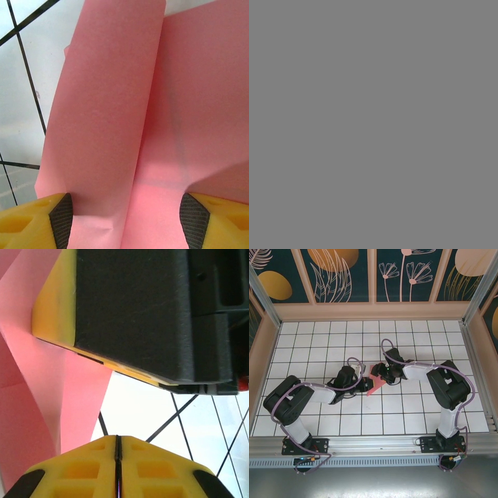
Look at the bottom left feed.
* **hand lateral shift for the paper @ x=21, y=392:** Left 51 millimetres.
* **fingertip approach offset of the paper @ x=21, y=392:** 30 millimetres.
